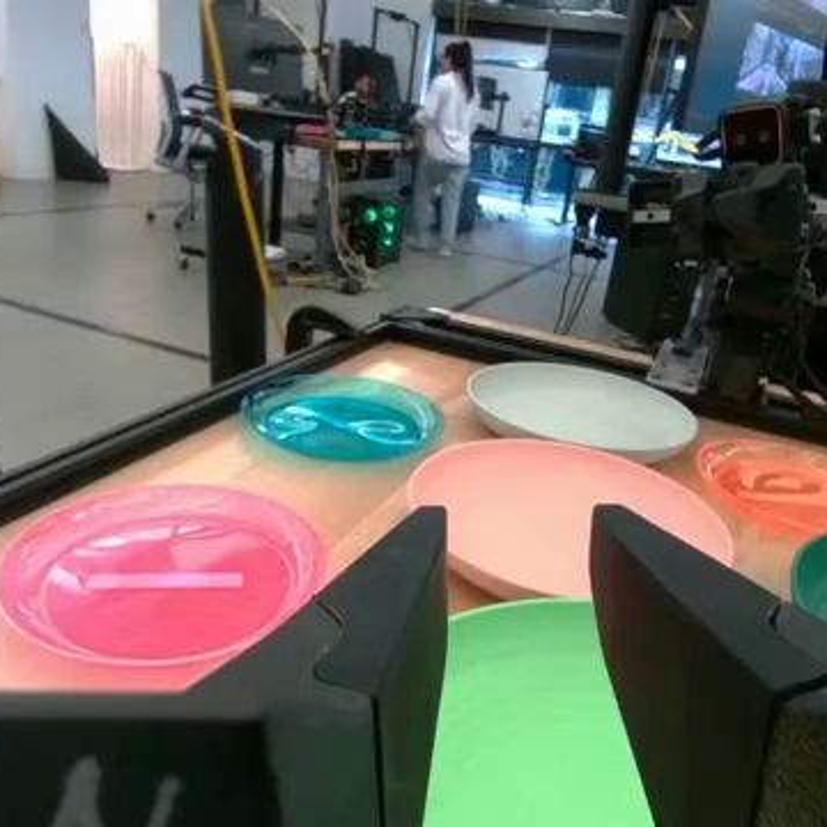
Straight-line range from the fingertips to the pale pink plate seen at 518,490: 0.428 metres.
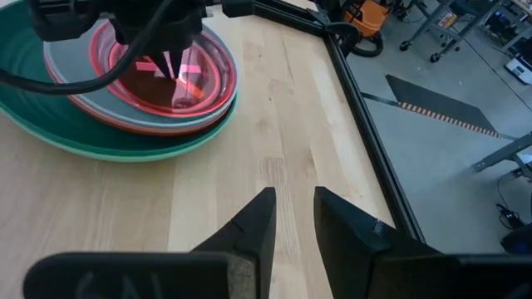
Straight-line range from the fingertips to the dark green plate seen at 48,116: 0.249 metres.
